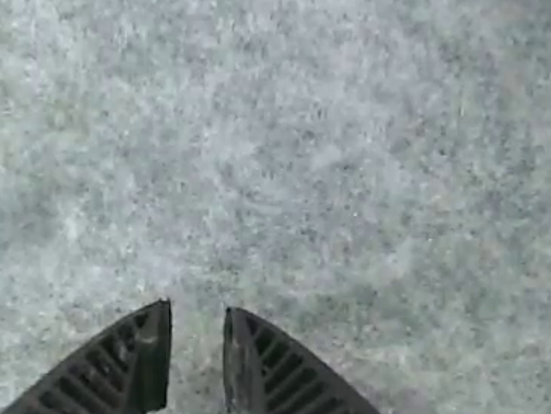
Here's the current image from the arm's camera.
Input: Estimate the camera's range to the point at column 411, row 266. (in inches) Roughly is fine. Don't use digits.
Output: six inches
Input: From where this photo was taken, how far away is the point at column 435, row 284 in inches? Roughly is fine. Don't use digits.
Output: six inches
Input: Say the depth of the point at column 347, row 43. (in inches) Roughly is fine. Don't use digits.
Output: six inches
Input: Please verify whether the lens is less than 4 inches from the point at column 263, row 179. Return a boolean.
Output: false
